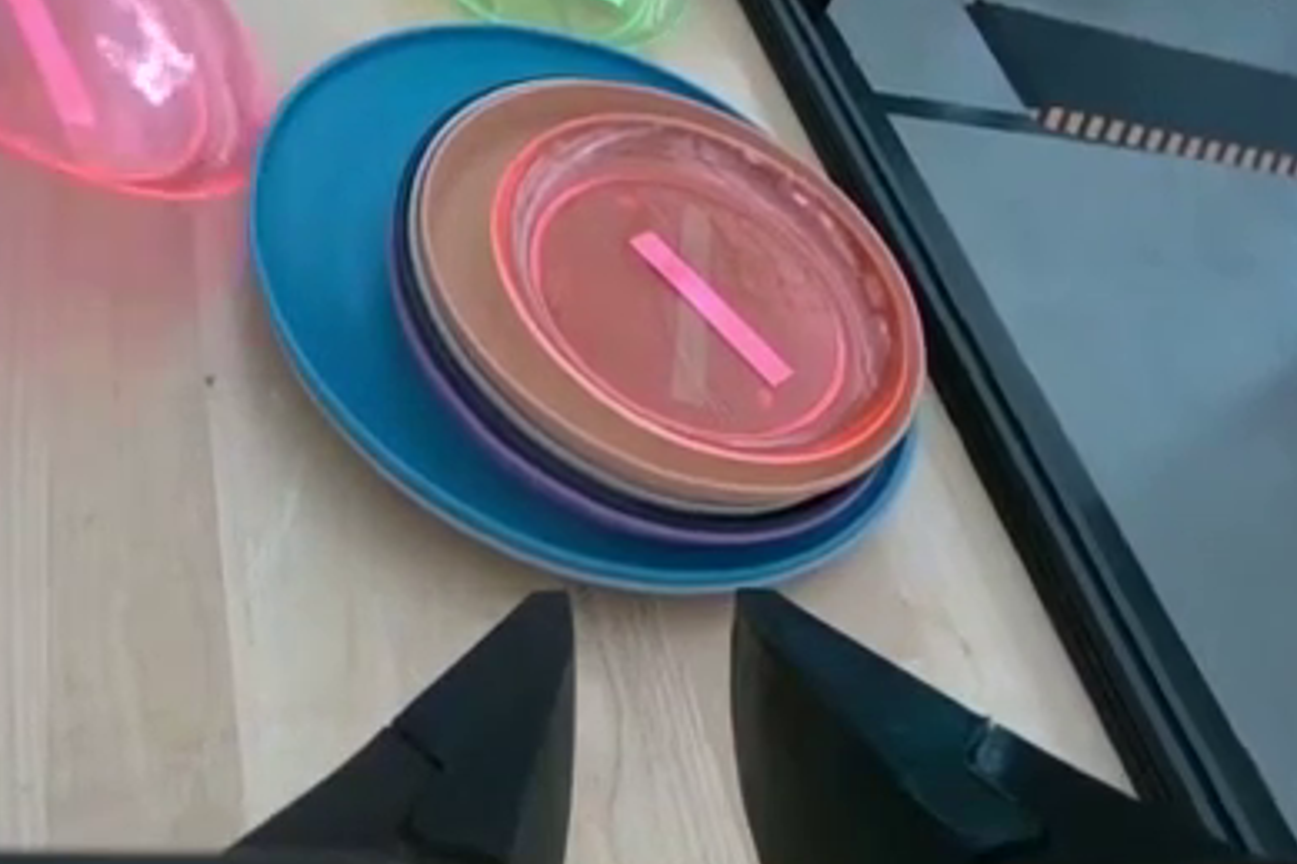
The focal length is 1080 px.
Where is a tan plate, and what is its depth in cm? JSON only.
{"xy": [665, 462], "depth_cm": 32.5}
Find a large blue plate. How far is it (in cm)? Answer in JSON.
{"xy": [355, 121], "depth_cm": 40.7}
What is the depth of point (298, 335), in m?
0.340
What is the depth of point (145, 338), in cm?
34.8
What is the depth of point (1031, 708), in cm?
37.5
